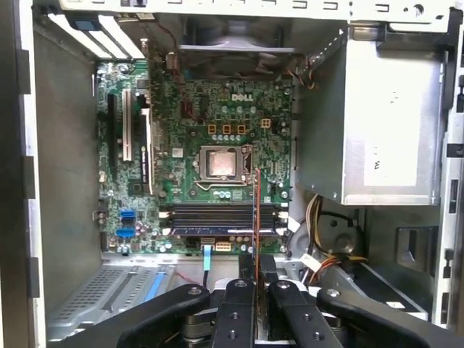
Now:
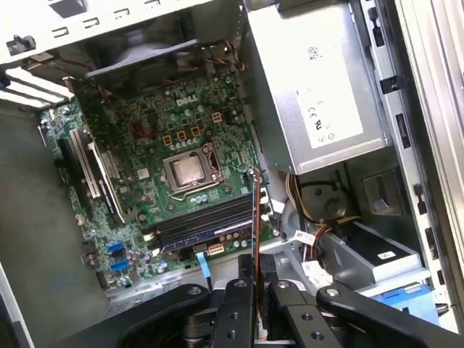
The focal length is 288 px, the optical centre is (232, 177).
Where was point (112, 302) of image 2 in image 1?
[105, 265]
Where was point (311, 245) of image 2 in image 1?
[314, 271]
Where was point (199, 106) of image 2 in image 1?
[253, 107]
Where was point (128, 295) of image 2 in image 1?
[123, 263]
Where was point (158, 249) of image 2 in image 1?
[169, 229]
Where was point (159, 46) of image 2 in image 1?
[255, 43]
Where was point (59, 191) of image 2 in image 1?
[92, 143]
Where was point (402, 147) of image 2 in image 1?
[447, 211]
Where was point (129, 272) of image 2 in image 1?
[131, 242]
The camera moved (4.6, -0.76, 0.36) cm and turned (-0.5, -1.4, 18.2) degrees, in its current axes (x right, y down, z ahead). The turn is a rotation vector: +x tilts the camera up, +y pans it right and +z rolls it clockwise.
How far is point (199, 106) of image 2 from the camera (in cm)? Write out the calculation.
Match in image 1: (253, 107)
Lens distortion: small
Without the rotation = (253, 107) rotated by (0.5, 1.4, -18.2) degrees = (237, 100)
Parallax in x = 237 - 199 = 38 px
Pixels from centre = 237 - 232 = 5 px
Depth = (focal length × move right - pixels from centre × move ahead) / parallax = (288 × 4.6 - 5 × 0.36) / 38 = (1324.8 - 1.8) / 38 = 1323 / 38 = 34.8 cm
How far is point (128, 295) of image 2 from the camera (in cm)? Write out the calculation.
Match in image 1: (123, 263)
Lens distortion: small
Without the rotation = (123, 263) rotated by (0.5, 1.4, -18.2) degrees = (163, 288)
Parallax in x = 163 - 128 = 35 px
Pixels from centre = 163 - 232 = -69 px
Depth = (focal length × move right - pixels from centre × move ahead) / parallax = (288 × 4.6 - (-69) × 0.36) / 35 = (1324.8 - (-24.84)) / 35 = 1349.64 / 35 = 38.6 cm
